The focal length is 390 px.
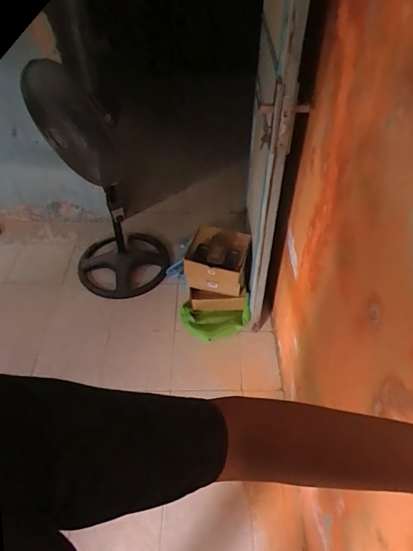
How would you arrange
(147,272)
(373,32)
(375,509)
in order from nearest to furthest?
1. (375,509)
2. (373,32)
3. (147,272)

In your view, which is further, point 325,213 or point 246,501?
point 246,501

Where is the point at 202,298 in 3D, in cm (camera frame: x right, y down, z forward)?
(-1.9, 10.6, 180.0)

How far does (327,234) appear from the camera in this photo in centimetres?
100.7

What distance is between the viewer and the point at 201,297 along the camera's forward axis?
180.3 centimetres

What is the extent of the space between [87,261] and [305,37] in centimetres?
145.4

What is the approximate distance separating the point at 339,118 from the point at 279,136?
176mm

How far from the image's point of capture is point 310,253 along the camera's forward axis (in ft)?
3.781

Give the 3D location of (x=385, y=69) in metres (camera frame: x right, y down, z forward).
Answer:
(0.343, -0.393, 0.743)

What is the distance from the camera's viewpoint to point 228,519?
4.177ft

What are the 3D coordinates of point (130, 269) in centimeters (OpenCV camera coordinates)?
(-39.6, -3.1, 202.6)

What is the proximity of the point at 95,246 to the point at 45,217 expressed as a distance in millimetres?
397

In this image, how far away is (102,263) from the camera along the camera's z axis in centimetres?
201.3

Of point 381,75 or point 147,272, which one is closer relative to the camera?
point 381,75

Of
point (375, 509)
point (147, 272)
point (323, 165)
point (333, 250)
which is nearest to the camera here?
point (375, 509)

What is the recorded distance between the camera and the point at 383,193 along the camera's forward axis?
0.693 m

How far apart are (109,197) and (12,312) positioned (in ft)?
2.851

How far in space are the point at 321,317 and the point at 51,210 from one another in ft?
5.694

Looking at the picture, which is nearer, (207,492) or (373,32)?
(373,32)

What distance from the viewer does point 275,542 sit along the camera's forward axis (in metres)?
1.237

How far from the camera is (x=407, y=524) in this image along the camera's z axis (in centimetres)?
58.6

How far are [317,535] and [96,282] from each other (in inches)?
57.32

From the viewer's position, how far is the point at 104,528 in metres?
1.241
